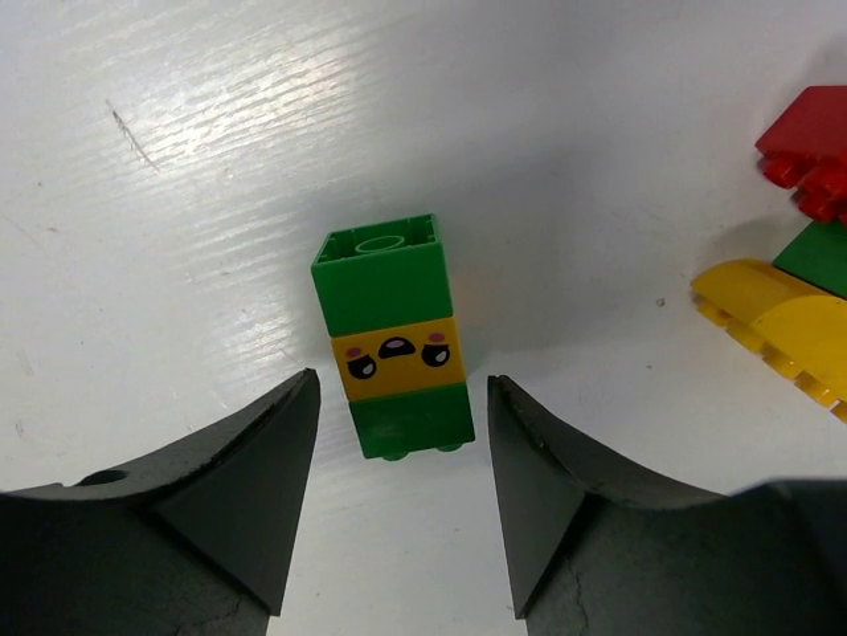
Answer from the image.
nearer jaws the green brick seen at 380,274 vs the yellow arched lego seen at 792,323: the green brick
